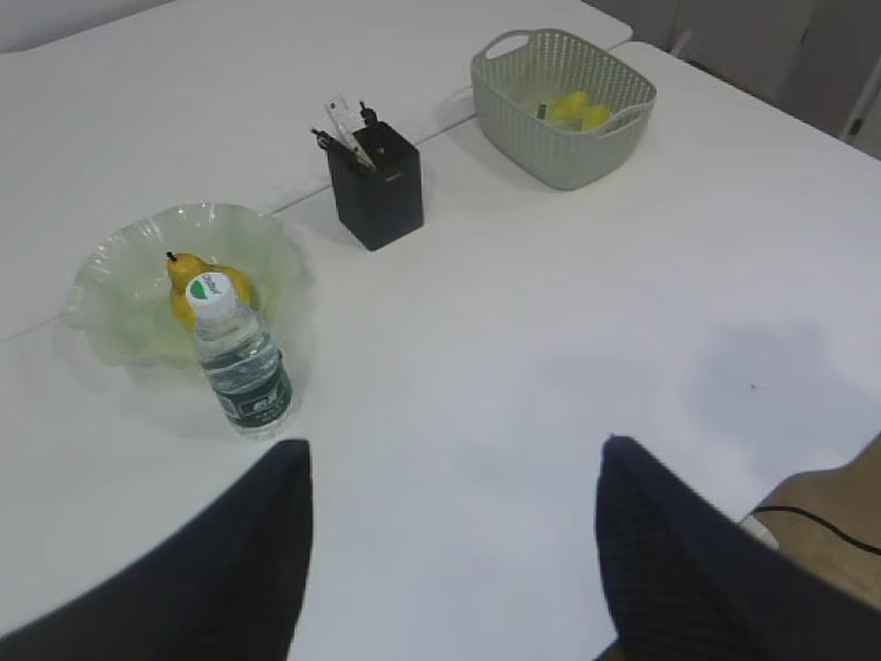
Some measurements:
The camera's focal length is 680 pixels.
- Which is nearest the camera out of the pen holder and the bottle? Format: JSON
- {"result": "bottle"}
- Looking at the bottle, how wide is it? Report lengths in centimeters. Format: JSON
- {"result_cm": 5.6}
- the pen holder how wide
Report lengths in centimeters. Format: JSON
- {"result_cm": 9.6}
